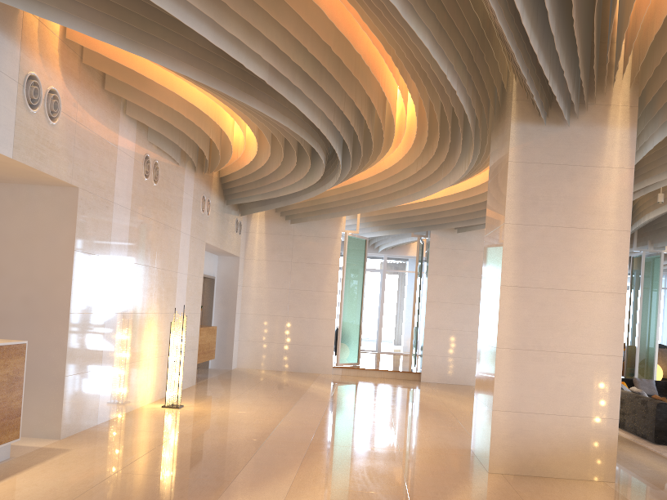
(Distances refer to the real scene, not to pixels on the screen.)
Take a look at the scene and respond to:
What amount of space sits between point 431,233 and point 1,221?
35.9 ft

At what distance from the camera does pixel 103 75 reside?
8.10m

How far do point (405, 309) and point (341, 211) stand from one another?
392 inches

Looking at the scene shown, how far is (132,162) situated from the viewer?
9.14 m

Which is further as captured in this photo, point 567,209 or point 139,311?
point 139,311

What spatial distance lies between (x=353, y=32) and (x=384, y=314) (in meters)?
18.3

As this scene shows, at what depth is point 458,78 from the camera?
6.54 m

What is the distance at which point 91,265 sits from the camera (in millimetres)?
7992

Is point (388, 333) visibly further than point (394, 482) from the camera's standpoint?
Yes

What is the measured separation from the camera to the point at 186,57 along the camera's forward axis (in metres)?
6.50

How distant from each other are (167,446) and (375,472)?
86.5 inches

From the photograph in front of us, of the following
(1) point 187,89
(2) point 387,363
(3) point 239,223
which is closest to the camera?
(1) point 187,89

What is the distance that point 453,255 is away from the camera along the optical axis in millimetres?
16833

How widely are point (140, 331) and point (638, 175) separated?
282 inches

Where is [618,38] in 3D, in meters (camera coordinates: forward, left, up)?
(6.97, -2.69, 1.99)

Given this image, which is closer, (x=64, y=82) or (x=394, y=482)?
(x=394, y=482)

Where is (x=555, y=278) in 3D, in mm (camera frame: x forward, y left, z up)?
(7209, -2215, -283)

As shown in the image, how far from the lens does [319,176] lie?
1119 centimetres

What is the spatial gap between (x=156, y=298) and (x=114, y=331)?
66.0 inches

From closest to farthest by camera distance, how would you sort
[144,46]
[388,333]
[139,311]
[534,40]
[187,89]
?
[534,40] < [144,46] < [187,89] < [139,311] < [388,333]

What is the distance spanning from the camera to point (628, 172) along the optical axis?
7266 mm

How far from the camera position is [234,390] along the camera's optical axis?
1263 centimetres

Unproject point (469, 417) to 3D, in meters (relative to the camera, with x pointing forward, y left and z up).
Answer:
(11.13, -2.12, -2.60)
